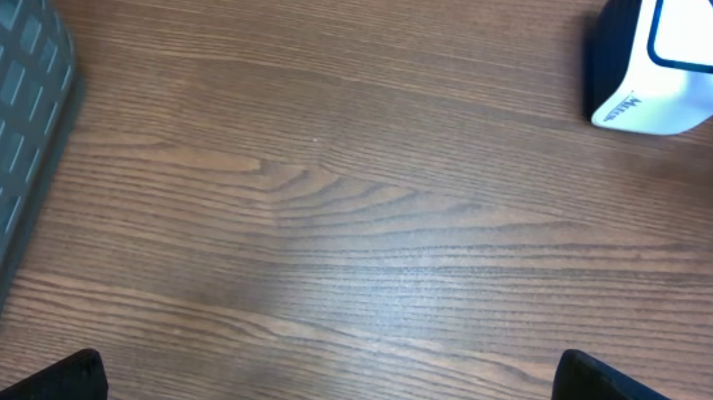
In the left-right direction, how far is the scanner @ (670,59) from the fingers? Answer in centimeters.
26.5 right
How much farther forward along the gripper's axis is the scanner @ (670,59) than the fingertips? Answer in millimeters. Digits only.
274
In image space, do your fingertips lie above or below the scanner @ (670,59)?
below
